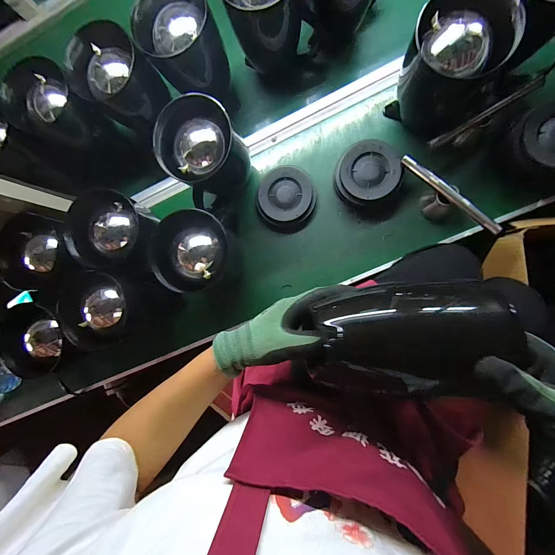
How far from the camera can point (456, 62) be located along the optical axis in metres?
0.398

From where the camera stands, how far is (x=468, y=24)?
1.276 feet

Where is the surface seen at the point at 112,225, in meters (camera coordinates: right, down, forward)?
(-0.275, -0.086, 0.461)

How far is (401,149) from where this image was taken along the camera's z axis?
53.7 centimetres

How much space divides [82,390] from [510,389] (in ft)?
2.702

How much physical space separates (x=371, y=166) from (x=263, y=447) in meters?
0.489

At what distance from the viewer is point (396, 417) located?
1.326 feet

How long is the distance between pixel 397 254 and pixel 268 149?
34.7 cm

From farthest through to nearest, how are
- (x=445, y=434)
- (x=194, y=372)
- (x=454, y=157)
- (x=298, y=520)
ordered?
(x=454, y=157)
(x=445, y=434)
(x=194, y=372)
(x=298, y=520)

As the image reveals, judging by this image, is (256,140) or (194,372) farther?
(256,140)

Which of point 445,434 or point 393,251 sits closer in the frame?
point 445,434

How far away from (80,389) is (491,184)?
1.012 m

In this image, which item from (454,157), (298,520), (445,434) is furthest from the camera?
(454,157)

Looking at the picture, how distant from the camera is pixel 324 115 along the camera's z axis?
0.588m

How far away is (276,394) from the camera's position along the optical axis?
1.365 feet

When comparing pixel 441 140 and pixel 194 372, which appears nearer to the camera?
pixel 194 372

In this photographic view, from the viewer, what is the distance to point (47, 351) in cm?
50.6

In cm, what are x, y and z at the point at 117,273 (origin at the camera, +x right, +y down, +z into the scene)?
(-28.0, -0.8, 48.6)

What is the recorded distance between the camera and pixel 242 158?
0.508m

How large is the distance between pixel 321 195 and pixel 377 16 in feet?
1.258

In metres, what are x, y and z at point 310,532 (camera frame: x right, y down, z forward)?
(0.022, 0.168, 0.183)

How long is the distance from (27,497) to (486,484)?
786 mm

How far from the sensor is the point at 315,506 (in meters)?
0.200
